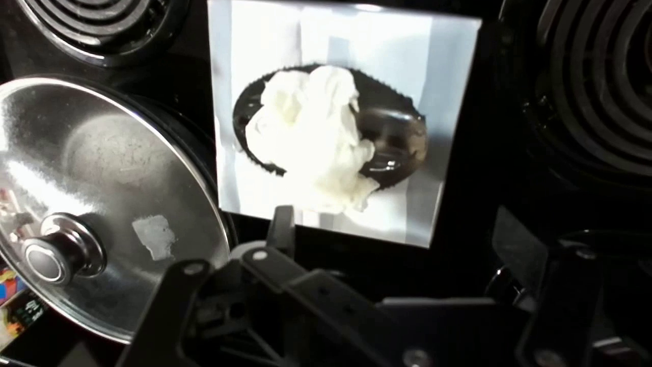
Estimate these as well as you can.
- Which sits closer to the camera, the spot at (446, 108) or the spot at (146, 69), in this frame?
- The spot at (446, 108).
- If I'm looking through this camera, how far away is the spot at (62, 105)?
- 11.4 in.
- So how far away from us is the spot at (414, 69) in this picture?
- 6.1 in.
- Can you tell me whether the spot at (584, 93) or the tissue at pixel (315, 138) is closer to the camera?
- The tissue at pixel (315, 138).
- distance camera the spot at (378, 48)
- 6.0 in.
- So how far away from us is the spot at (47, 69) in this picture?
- 14.5 in.
